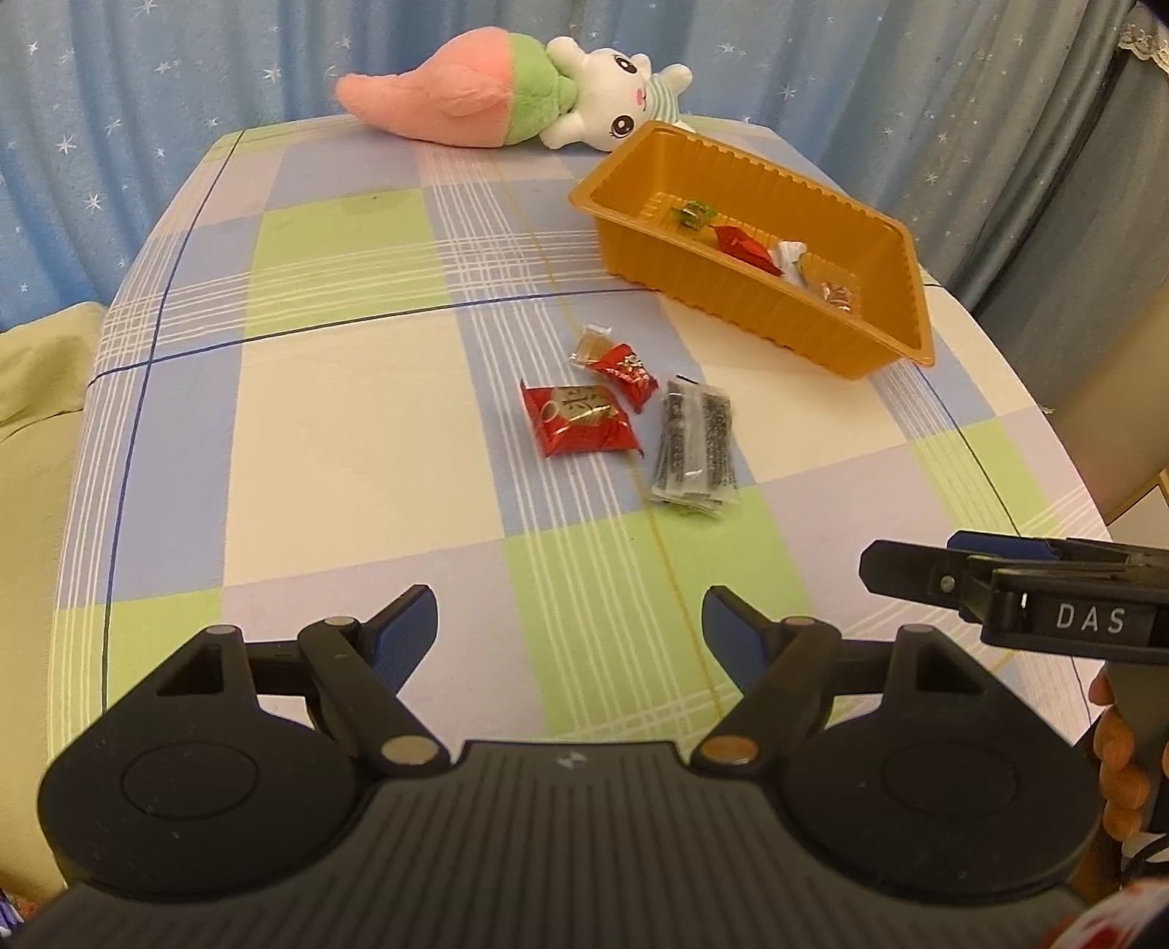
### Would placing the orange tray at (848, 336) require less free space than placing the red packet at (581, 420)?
no

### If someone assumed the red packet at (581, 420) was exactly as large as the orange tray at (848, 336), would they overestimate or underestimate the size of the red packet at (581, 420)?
overestimate

